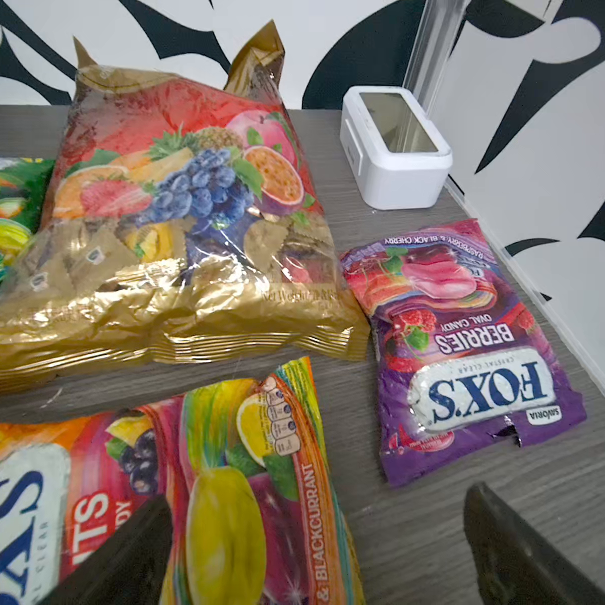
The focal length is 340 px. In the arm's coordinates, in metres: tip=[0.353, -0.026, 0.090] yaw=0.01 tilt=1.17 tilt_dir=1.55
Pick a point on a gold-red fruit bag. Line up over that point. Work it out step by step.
Gold-red fruit bag: pixel (180, 220)
Where the gripper would land: (311, 534)
Gap right in the picture ≈ -0.078 m
Gap up in the picture ≈ 0.127 m
Picture right, in the arm's axes = (cos(yaw), sin(yaw)) = (cos(0.01), sin(0.01)) = (1.000, 0.010)
Picture up, in the arm's axes = (-sin(yaw), cos(yaw)) = (-0.010, 1.000)
Move = gap right * picture right + gap up * picture up = -0.078 * (1.000, 0.010) + 0.127 * (-0.010, 1.000) = (-0.079, 0.126) m
New position = tip + move = (0.353, -0.026) + (-0.079, 0.126) = (0.274, 0.100) m
Distance to move = sqrt((-0.079)^2 + 0.126^2) = 0.149 m
Lined up already (within 0.02 m)? 0.149 >= 0.02, so no
